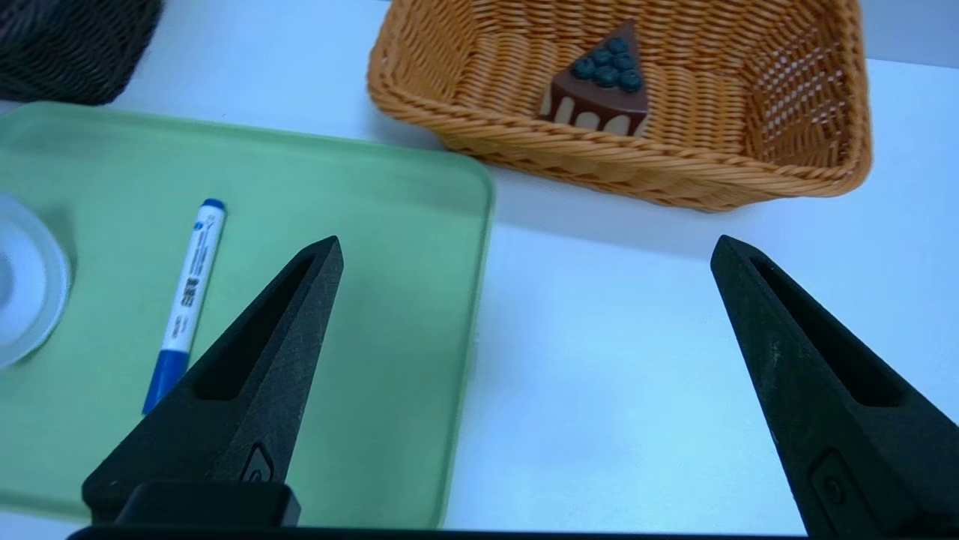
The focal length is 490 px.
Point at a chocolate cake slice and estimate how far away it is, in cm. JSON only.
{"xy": [597, 100], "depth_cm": 31.9}
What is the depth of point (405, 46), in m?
0.314
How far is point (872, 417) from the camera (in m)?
0.070
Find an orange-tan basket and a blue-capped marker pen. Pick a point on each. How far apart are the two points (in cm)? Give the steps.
Orange-tan basket: at (754, 64), depth ≈ 37.5 cm
Blue-capped marker pen: at (195, 274), depth ≈ 31.4 cm
Offset in the image plane ≈ 43.0 cm
Depth offset = 37.5 - 31.4 = 6.1 cm
Distance = √(offset in the image plane² + depth offset²) = √(43.0² + 6.1²) = 43.4 cm
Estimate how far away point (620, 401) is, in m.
0.302
